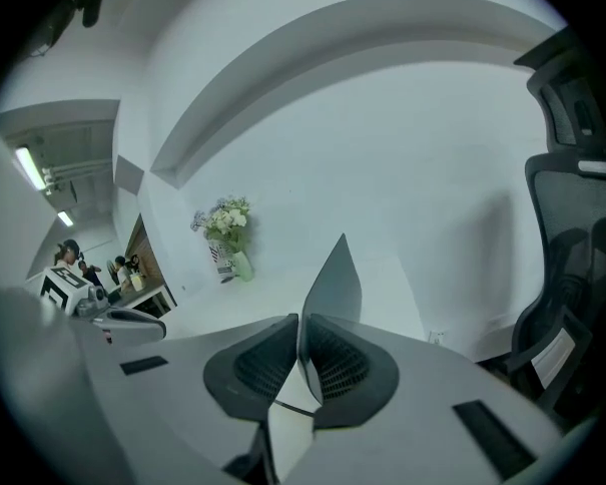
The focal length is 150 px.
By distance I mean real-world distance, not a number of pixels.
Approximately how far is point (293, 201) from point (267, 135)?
0.259m

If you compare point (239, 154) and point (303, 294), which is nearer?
point (303, 294)

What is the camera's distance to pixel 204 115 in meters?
0.450

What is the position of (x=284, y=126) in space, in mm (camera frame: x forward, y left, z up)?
(430, 60, 386)

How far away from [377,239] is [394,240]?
0.052 meters

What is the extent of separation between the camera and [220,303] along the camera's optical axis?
477 mm

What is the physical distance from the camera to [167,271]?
2.518ft

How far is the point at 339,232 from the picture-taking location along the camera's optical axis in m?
0.480

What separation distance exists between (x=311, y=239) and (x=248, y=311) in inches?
11.88

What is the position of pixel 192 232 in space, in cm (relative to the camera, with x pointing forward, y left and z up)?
(85.4, 71.2, 6.0)

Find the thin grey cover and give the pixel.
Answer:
[339, 281]

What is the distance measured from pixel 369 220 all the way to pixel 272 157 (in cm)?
38.6

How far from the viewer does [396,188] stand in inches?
14.66

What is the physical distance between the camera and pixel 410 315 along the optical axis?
8.53 inches

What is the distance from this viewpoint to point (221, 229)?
0.478 meters

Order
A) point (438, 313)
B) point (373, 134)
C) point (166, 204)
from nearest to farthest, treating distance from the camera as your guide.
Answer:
point (373, 134) → point (438, 313) → point (166, 204)

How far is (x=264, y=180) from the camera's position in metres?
0.524

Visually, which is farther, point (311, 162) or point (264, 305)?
point (311, 162)
